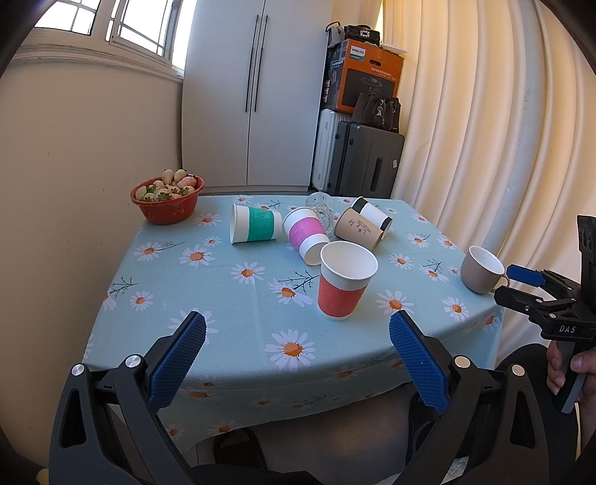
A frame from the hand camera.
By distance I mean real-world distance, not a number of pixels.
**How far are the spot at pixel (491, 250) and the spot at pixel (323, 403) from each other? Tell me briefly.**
I'd say 913 millimeters.

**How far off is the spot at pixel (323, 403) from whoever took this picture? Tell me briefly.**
Around 356 millimeters.

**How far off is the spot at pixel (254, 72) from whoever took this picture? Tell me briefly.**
Its depth is about 1226 millimeters.

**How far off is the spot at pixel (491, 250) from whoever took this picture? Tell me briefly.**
The spot at pixel (491, 250) sits about 736 millimeters away.

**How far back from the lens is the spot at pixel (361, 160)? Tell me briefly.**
Approximately 1277 millimeters.

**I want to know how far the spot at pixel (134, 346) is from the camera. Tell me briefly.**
Roughly 221 millimeters.

